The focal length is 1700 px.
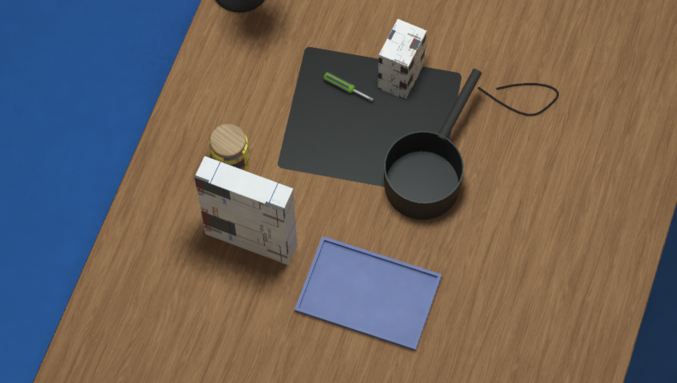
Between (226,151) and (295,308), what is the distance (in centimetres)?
36.5

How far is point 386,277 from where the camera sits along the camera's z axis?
3.625 m

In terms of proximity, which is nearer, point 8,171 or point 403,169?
point 403,169

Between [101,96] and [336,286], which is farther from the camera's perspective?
[101,96]

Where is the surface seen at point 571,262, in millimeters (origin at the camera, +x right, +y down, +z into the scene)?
(497, 153, 3639)

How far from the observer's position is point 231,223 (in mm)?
3549

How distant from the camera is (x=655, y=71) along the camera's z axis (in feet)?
12.549

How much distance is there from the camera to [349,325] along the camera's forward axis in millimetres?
3572

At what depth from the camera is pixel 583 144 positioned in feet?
12.313

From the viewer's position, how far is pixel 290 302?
3606 mm

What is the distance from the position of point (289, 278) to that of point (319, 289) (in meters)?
0.069

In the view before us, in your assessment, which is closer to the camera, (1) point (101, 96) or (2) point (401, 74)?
(2) point (401, 74)

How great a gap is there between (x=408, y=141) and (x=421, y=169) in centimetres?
7.7

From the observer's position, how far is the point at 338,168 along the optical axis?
12.240 feet

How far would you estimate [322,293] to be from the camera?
361.1cm

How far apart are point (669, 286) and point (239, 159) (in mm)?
1470

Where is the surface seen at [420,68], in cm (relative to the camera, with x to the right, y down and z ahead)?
(18.3, -27.6, 380.7)

